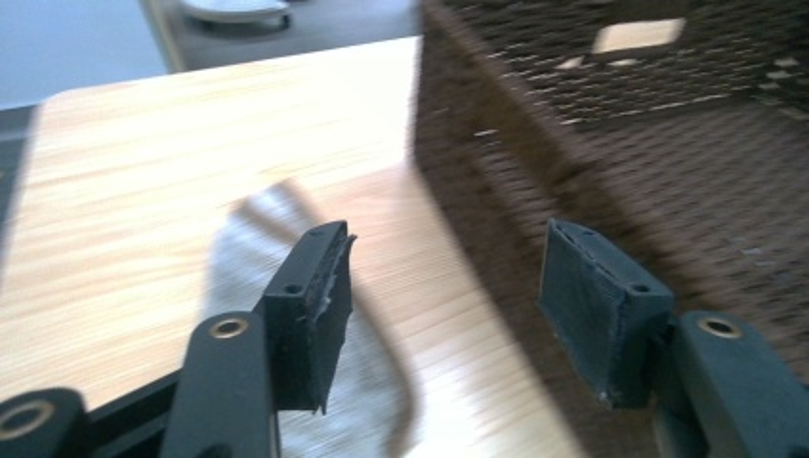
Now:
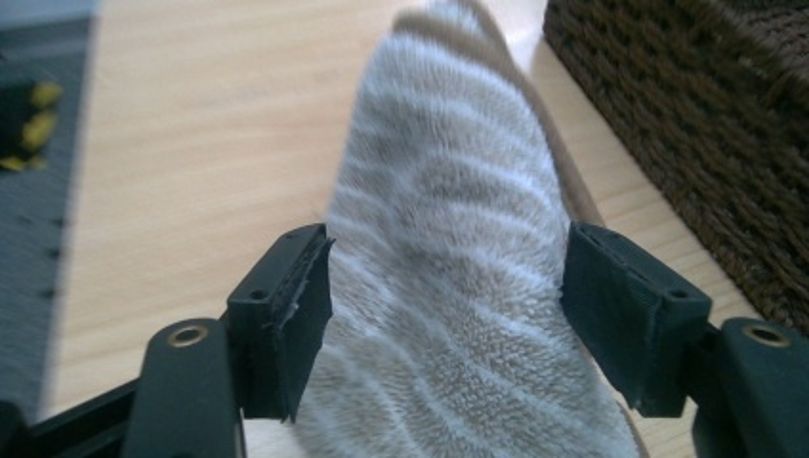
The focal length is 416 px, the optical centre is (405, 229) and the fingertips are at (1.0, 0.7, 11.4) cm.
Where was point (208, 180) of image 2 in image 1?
[111, 306]
